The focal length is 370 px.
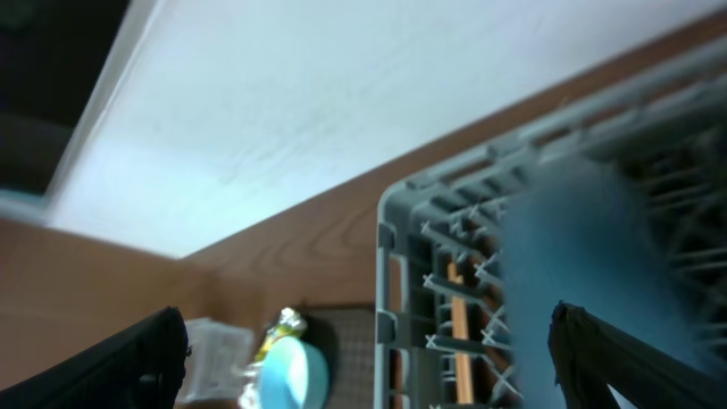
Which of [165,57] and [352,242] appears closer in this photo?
[165,57]

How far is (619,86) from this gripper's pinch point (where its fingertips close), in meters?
0.293

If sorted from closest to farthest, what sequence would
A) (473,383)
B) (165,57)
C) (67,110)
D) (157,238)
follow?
(473,383), (165,57), (67,110), (157,238)

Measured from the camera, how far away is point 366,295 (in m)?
0.519

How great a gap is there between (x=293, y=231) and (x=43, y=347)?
0.770m

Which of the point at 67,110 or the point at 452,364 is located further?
the point at 67,110

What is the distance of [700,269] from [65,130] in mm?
864

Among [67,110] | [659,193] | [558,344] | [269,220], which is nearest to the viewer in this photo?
[558,344]

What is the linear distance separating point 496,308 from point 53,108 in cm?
71.3

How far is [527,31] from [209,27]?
1.078ft

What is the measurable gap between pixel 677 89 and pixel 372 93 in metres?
0.291

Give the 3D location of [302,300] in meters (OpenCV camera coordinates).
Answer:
(-0.097, 0.165, 0.624)

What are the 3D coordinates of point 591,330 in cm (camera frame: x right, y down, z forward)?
(4.9, 2.7, 7.7)

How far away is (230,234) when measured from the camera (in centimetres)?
95.2

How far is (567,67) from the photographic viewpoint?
39.6 cm

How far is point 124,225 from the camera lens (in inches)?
38.64

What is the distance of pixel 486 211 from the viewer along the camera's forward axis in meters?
0.407

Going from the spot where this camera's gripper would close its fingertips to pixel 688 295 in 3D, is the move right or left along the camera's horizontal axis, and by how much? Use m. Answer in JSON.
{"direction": "right", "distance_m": 0.237}

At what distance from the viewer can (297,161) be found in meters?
0.612

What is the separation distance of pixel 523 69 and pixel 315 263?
0.426m

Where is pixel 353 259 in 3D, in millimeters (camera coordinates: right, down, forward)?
(-9, 87, 565)

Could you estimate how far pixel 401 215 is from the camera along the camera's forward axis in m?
0.419

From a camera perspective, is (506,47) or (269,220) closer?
(506,47)

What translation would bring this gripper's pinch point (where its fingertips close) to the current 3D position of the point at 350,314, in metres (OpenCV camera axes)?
(-0.014, 0.124, 0.431)

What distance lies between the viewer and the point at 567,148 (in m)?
0.322

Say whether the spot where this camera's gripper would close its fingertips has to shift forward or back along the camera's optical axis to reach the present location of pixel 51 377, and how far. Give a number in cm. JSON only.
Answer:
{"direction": "back", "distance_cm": 3.0}

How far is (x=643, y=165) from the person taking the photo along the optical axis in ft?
1.022
